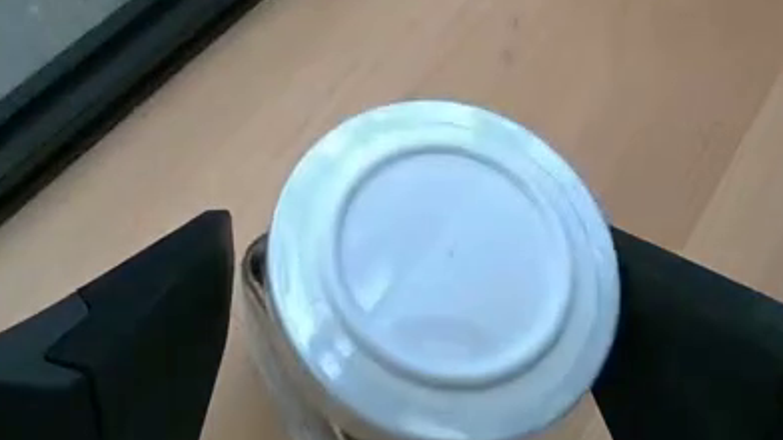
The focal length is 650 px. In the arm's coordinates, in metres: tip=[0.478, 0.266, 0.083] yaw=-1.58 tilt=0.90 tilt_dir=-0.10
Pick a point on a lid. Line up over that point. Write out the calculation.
Lid: at (442, 269)
Where the gripper would land: (390, 249)
Offset right in the picture ≈ -0.001 m
Offset up in the picture ≈ -0.015 m
Picture right, in the arm's axes = (cos(yaw), sin(yaw)) = (cos(-1.58), sin(-1.58)) = (-0.009, -1.000)
Picture up, in the arm's axes = (-sin(yaw), cos(yaw)) = (1.000, -0.009)
Move = offset right * picture right + offset up * picture up = -0.001 * (-0.009, -1.000) + (-0.015) * (1.000, -0.009) = (-0.015, 0.001) m
Goal = tip + move = (0.478, 0.266) + (-0.015, 0.001) = (0.463, 0.267) m
Length of the move = sqrt((-0.015)^2 + 0.001^2) = 0.015 m
Lined up before moving (within 0.02 m)? 0.015 < 0.02, so yes
